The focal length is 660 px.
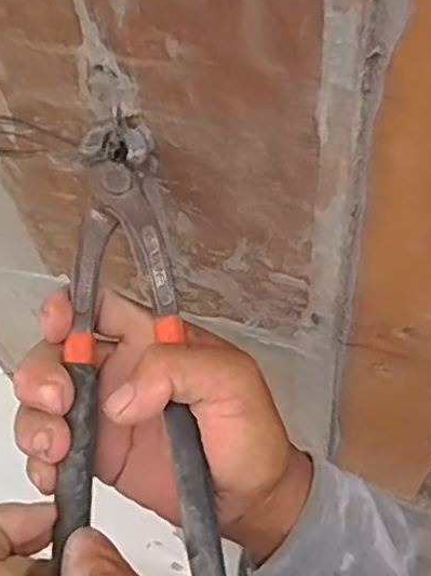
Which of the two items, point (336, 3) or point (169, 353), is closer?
point (336, 3)

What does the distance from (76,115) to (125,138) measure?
1.14 inches

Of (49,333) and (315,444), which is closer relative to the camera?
(49,333)

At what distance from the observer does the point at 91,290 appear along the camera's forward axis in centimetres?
29.4

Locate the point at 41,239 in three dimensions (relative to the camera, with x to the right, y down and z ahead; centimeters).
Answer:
(-11.0, -3.1, 42.2)

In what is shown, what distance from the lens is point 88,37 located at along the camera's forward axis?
27.5 cm

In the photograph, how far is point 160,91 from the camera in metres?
0.283

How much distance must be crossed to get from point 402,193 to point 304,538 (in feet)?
0.526

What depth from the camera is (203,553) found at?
25.5 centimetres

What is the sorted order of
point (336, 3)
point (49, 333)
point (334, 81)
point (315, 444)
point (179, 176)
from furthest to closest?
point (315, 444), point (179, 176), point (49, 333), point (334, 81), point (336, 3)

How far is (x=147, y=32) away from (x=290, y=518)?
0.697 ft

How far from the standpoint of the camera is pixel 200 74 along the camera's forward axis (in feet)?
0.872

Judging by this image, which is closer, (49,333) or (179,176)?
(49,333)

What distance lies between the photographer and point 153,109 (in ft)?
0.962

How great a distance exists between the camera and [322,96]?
0.823 feet

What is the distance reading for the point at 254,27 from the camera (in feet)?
0.780

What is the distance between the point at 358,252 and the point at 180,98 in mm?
116

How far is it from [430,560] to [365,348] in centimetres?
13.2

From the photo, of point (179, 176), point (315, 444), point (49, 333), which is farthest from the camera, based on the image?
point (315, 444)

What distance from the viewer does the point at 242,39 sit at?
0.244 m

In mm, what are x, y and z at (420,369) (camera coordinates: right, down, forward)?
(124, 49, 388)

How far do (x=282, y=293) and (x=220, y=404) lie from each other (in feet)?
0.405

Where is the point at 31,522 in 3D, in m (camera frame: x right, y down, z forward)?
(-0.068, 0.087, 0.244)
